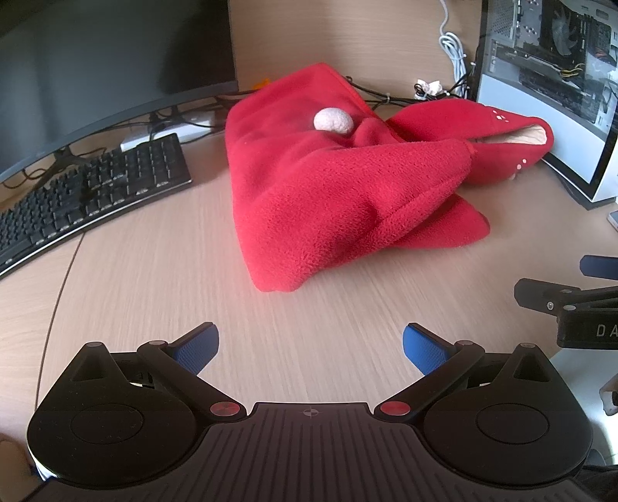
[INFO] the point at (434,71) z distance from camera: 20.1 inches.
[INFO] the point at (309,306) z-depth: 8.9 inches.
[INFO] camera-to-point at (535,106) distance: 13.9 inches.
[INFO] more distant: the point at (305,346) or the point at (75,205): The point at (75,205).
